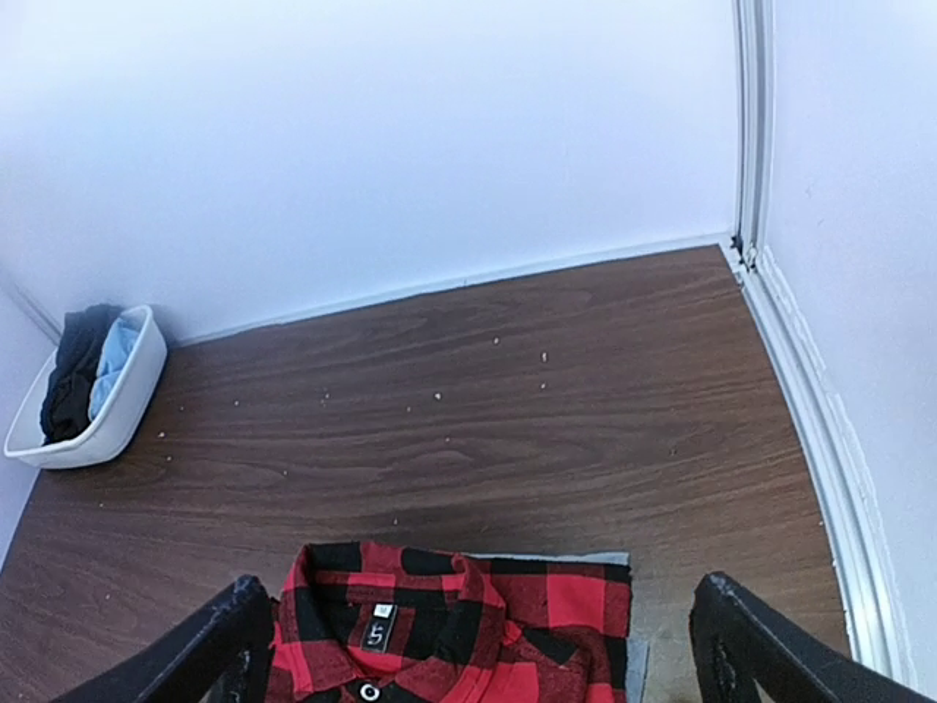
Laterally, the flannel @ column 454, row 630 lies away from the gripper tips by 0.6 inches to the left.
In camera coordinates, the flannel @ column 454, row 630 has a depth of 10.0 inches.
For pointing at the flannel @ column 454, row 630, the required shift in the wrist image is down.
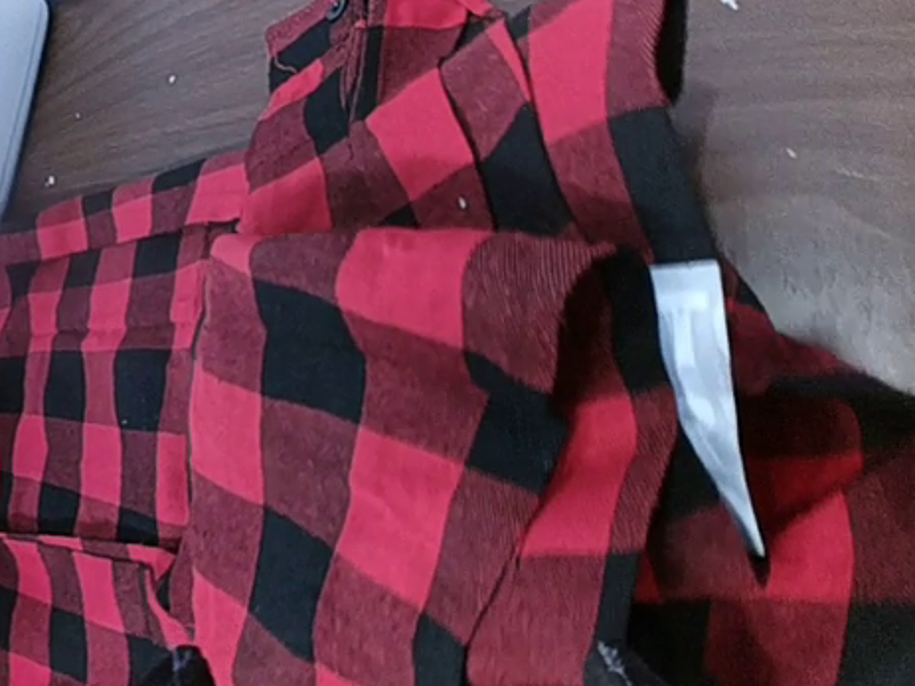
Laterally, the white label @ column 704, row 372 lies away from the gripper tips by 2.5 inches to the right.
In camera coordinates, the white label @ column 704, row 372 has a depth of 5.0 inches.
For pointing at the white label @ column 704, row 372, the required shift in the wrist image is up.
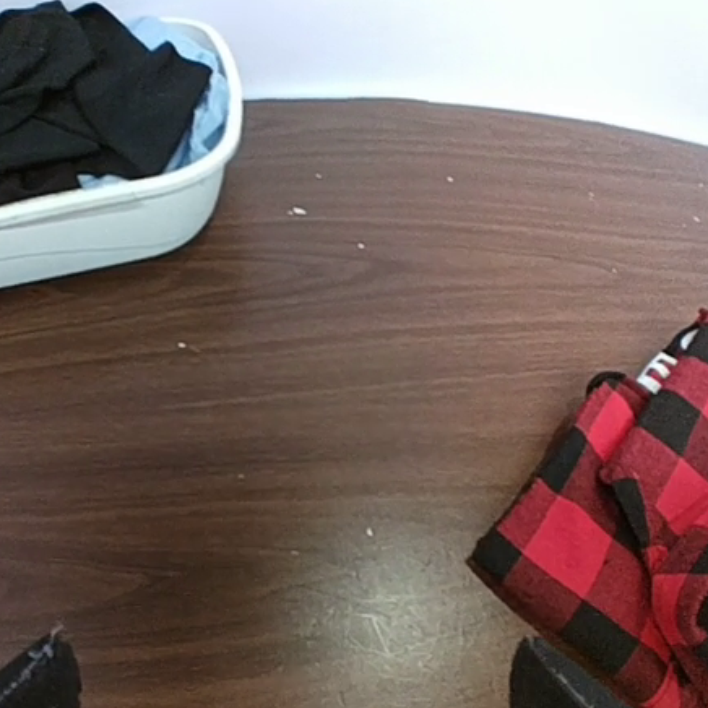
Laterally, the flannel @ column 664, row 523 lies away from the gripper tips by 7.6 inches to the right.
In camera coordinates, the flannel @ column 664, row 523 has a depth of 9.2 inches.
